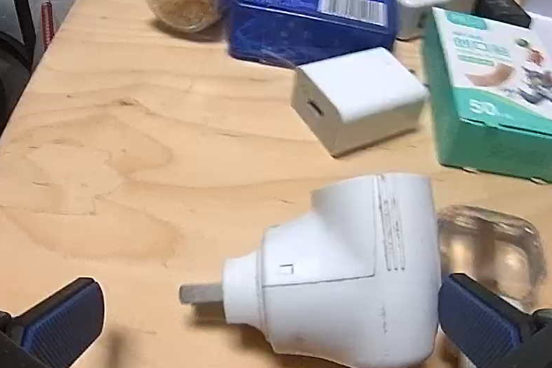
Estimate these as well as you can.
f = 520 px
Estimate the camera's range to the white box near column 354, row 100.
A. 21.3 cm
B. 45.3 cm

A.

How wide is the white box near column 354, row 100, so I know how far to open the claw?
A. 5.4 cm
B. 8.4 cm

A.

